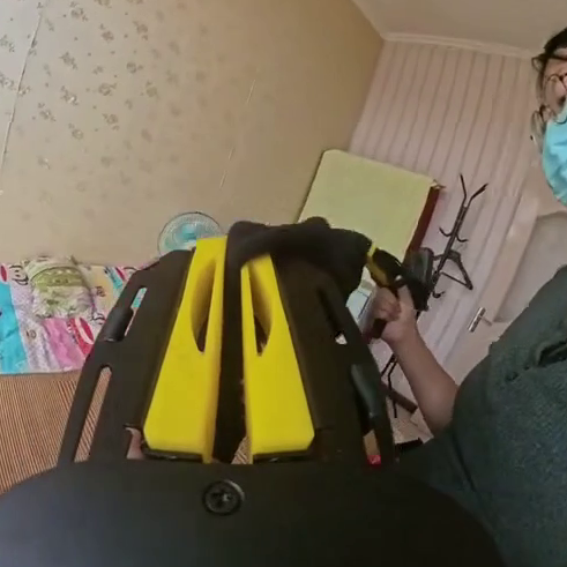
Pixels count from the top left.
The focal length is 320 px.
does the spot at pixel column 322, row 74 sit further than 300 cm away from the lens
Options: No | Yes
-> No
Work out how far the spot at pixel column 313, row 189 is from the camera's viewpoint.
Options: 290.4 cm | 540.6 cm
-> 290.4 cm
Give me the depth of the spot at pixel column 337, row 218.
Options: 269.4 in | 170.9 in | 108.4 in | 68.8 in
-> 108.4 in
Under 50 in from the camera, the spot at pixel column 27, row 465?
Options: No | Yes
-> Yes
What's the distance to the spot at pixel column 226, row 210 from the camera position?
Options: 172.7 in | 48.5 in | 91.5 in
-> 91.5 in
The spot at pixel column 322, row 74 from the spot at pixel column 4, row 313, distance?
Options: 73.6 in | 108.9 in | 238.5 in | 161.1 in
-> 108.9 in
